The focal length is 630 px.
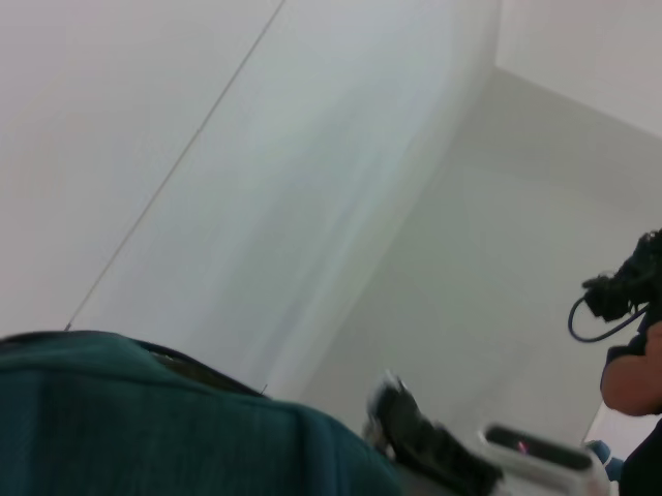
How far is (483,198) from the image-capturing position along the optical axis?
5.118ft

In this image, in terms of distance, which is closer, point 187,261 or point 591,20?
point 187,261

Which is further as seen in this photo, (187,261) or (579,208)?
(579,208)

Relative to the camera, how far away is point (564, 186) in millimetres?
1532

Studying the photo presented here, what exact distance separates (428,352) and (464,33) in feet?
2.364

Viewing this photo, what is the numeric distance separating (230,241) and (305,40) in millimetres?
267

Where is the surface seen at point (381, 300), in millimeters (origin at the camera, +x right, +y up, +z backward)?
(140, -122, -1547)

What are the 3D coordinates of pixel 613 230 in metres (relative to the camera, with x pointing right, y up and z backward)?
(0.680, 0.047, -1.494)

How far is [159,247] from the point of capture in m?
0.687

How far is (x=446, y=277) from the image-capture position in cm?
153.7

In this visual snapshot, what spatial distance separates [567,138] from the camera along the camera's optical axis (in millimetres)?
1554

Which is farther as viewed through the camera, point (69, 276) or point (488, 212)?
point (488, 212)

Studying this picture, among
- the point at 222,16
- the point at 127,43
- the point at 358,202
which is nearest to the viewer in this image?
the point at 127,43

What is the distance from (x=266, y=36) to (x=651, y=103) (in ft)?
3.551

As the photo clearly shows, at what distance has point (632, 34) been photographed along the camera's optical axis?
1285mm

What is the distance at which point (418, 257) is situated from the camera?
5.102 ft

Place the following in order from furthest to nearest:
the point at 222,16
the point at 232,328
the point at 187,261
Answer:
the point at 232,328
the point at 187,261
the point at 222,16

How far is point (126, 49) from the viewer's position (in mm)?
506

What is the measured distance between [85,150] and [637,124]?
1350mm

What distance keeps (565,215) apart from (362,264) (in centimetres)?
50.9

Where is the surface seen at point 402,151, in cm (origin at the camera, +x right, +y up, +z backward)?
(15.8, 20.1, -126.8)

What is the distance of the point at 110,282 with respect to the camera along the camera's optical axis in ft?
2.101

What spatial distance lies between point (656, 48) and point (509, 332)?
2.225ft
